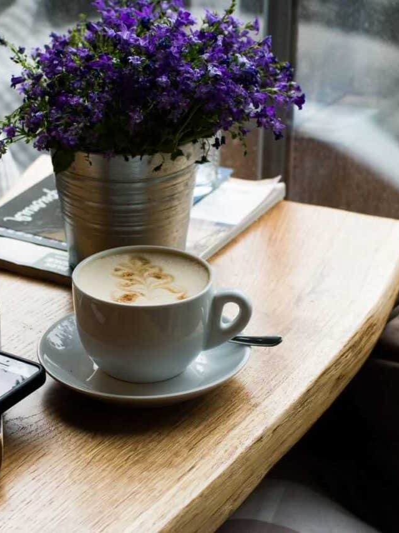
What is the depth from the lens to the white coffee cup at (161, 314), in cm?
120.3
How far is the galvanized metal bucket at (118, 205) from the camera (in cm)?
133.7
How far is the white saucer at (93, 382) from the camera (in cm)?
123.9
